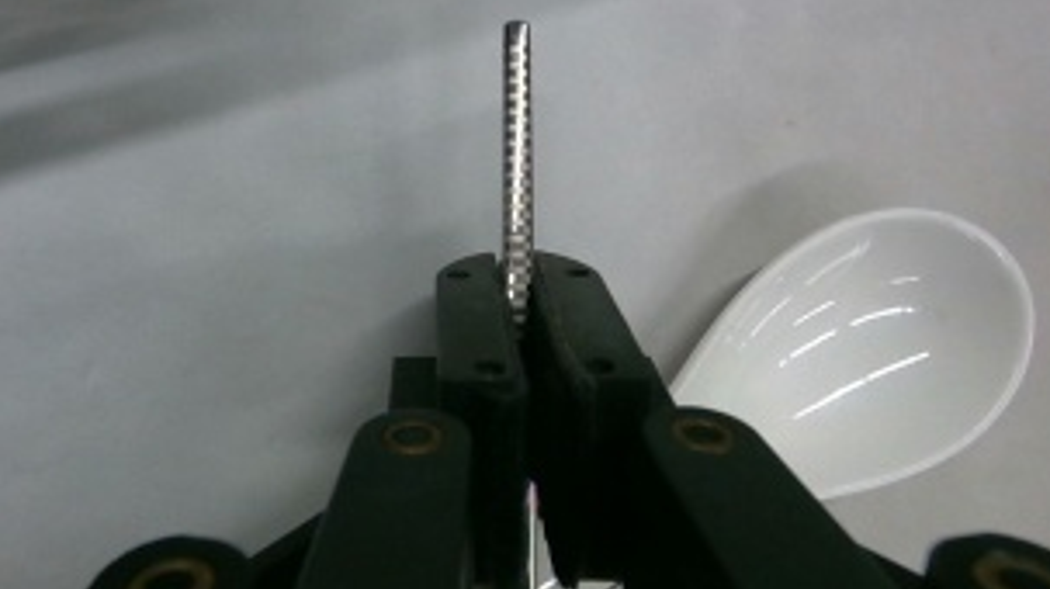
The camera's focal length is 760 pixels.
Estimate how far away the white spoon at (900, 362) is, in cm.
12.5
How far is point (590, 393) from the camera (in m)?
0.07
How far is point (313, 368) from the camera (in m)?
0.10
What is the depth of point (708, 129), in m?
0.13
